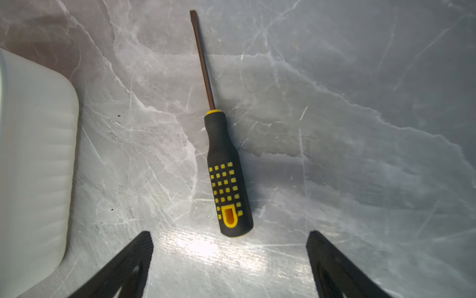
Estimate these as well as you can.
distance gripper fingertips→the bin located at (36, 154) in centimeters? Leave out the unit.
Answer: 19.2
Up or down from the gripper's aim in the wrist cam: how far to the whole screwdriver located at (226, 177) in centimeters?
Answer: up 0.9
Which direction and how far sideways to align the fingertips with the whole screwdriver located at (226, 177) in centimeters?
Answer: left 0.4
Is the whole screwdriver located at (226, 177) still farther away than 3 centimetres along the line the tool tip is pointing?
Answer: yep
